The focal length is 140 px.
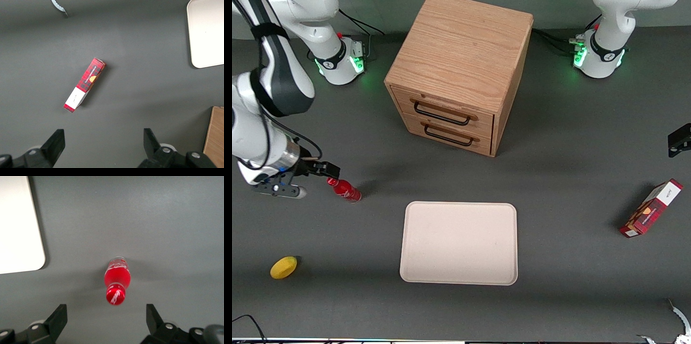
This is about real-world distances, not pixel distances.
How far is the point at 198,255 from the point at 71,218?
330 mm

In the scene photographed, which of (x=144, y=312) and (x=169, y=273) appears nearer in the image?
(x=169, y=273)

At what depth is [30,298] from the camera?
14.72 inches

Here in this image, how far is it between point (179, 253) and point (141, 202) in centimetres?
15.7

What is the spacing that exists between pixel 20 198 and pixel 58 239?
13.1 cm

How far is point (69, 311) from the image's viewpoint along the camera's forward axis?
0.380 meters

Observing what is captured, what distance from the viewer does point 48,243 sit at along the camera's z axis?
1.126 ft

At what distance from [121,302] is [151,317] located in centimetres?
7.5

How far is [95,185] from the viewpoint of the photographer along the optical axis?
1.030 feet

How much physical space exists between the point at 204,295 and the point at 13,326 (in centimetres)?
55.1

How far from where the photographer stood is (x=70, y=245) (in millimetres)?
343

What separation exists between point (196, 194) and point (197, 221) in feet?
0.201

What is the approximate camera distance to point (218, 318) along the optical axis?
37.2 centimetres

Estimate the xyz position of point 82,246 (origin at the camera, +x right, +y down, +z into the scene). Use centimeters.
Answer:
(-7.9, -3.5, 34.3)

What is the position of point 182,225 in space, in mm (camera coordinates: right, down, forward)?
(169, -85, 326)

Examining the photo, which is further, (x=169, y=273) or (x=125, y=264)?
(x=169, y=273)

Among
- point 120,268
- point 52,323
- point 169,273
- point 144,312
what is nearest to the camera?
point 52,323

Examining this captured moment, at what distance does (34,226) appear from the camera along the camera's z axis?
1.090 ft

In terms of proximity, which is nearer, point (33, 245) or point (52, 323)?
point (52, 323)

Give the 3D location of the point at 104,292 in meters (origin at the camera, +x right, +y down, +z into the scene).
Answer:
(-0.026, 0.088, 0.366)

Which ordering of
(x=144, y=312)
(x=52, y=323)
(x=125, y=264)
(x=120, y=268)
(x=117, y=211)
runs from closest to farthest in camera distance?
(x=52, y=323)
(x=120, y=268)
(x=125, y=264)
(x=117, y=211)
(x=144, y=312)

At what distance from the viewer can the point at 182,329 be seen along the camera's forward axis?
0.383 meters

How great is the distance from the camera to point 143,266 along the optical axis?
0.349 meters
